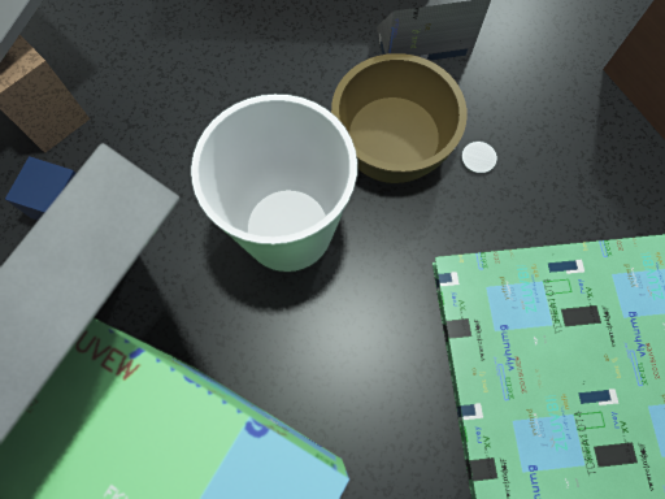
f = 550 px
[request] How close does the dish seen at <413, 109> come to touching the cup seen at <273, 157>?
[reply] around 0.8 in
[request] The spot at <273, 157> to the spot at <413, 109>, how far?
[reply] around 4.2 in
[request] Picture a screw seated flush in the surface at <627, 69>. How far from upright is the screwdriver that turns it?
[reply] around 90°
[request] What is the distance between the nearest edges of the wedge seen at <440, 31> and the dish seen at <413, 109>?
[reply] around 0.6 in
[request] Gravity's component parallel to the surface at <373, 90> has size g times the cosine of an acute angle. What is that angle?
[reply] around 17°
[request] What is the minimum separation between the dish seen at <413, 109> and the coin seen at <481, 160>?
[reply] around 0.4 in
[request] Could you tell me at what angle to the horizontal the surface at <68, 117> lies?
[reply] around 90°
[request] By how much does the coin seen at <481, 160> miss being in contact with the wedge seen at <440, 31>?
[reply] around 2.6 in
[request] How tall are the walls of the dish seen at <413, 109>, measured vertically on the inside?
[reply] around 1.2 in
